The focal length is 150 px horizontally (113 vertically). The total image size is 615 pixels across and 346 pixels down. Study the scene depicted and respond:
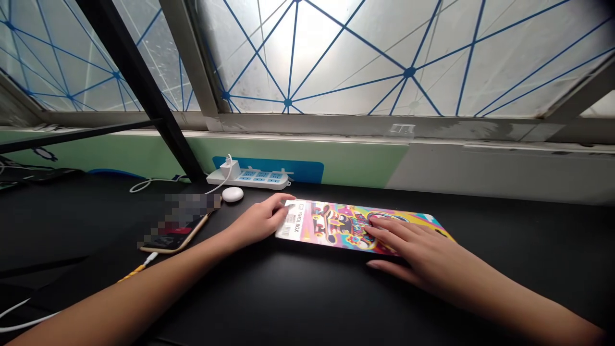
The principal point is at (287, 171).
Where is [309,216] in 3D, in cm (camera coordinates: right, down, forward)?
(4.2, 11.6, 29.2)

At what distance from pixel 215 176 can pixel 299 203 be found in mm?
276

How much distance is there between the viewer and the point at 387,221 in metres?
0.25

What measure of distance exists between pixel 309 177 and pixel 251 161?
0.19 metres

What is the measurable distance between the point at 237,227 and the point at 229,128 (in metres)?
0.39

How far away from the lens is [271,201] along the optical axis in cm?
27.1

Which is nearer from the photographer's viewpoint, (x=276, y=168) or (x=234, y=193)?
(x=234, y=193)

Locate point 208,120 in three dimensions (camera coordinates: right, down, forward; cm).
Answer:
(-23.4, -20.1, 44.9)

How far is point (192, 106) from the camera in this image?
491mm

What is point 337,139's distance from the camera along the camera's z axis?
0.39m

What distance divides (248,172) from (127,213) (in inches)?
47.39

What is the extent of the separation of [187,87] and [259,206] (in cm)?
52.0

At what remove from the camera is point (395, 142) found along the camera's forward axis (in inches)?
14.39

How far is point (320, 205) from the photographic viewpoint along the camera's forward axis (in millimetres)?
320

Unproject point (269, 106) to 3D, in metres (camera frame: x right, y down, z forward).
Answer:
(-0.050, -0.237, 0.414)

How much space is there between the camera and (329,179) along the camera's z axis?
461 millimetres

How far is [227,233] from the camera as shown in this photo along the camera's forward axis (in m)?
0.22

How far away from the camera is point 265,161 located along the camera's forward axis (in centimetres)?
46.0

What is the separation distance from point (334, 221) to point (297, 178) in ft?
0.73

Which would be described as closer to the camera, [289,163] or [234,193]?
[234,193]
